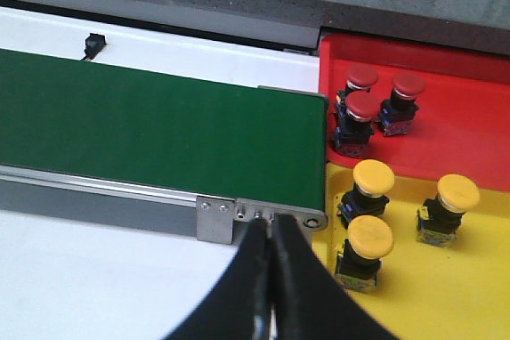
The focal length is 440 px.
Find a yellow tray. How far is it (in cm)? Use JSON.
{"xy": [478, 296], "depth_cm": 40.2}
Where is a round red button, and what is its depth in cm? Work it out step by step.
Location: (408, 84)
Endpoints: (393, 76), (423, 91)
Span in the image = sqrt((423 - 393)^2 + (91 - 76)^2) = 34 px
Actual span: about 3.6 cm
Distance = focal length * actual span / span in the image = 440 * 3.6 / 34 = 46.6 cm
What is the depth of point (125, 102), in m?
0.44
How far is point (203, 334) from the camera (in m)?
0.07
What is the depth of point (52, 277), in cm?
38.1
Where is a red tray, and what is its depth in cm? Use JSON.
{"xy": [483, 127], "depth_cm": 56.6}
